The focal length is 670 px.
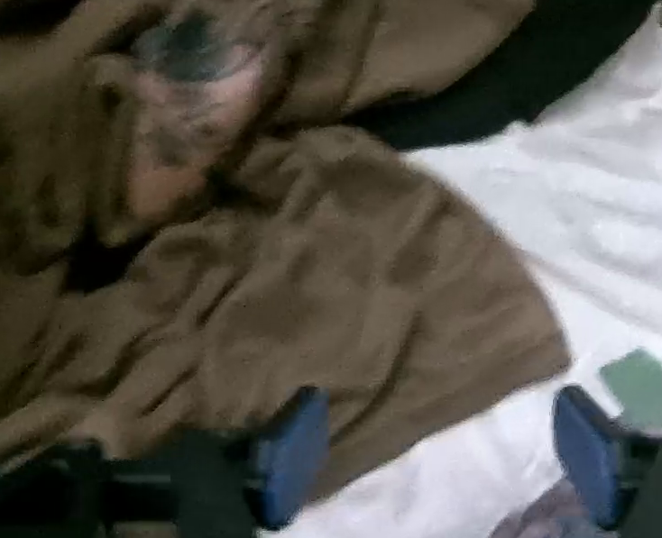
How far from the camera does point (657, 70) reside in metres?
0.390

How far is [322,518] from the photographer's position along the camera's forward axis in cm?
28.8

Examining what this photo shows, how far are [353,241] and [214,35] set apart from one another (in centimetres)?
11.5

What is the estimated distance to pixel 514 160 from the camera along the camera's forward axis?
35.0cm

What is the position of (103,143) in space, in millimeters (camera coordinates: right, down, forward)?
(-94, -49, 259)

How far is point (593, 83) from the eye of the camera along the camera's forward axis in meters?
0.371

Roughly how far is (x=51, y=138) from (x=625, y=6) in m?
0.324

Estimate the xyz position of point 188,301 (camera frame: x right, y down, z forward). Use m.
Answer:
(-0.060, 0.014, 0.277)

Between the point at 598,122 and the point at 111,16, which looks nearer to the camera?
the point at 111,16

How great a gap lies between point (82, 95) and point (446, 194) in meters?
0.182

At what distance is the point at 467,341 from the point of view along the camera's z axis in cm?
31.2

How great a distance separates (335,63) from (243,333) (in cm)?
14.0

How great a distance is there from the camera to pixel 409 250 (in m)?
0.316

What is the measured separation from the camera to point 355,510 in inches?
11.40

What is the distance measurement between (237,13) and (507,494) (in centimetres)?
25.2

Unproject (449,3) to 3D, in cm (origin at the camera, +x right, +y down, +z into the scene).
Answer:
(6.1, -14.3, 33.4)

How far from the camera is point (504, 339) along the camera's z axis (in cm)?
31.3

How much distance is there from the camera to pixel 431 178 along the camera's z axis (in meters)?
0.324

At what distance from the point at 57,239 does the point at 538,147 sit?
25.5 centimetres
